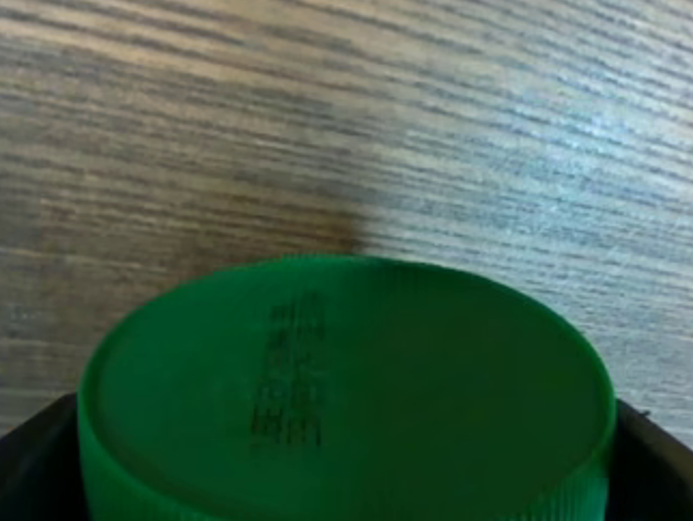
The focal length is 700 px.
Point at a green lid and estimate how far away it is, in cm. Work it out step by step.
Pixel: (347, 405)
Endpoints: (80, 410), (614, 410)
Span in pixels = 614 - 80 = 534 px
True span: about 5.9 cm
Distance from the camera = focal length * true span / span in pixels = 700 * 5.9 / 534 = 7.7 cm
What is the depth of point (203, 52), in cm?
10.8
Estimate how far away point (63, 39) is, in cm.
10.1
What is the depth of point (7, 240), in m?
0.106
